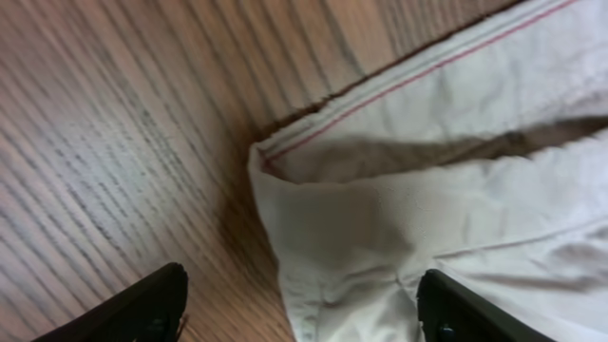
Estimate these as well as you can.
[request] Along the gripper's forward direction, how far do the fingertips have left to the cloth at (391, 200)? No need to be exact.
[reply] About 1 inch.
[request] In the image, to point at the cloth, up or down for the end effector?
[reply] Up.
[request] How should I move, left or right, to get my gripper in line with the cloth?
[reply] Right.
